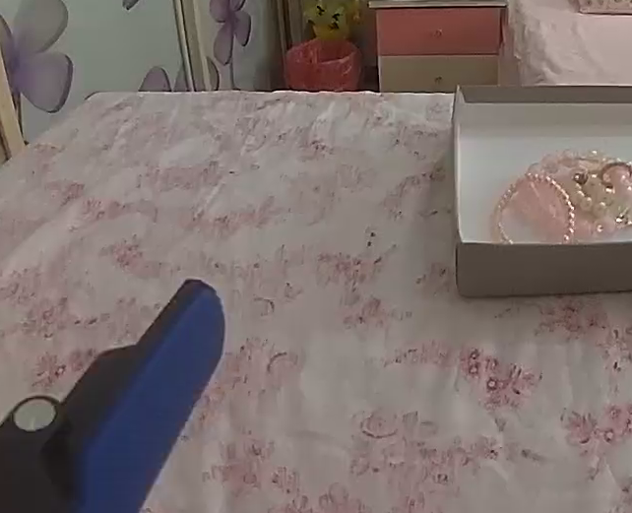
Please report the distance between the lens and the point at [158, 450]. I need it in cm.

approx. 9.5cm

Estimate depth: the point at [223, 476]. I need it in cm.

approx. 24.0cm

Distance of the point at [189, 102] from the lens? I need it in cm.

approx. 56.7cm

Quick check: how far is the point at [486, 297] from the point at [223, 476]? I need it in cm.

approx. 16.0cm

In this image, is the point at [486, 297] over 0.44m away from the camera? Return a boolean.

false

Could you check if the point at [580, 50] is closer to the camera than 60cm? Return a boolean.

false

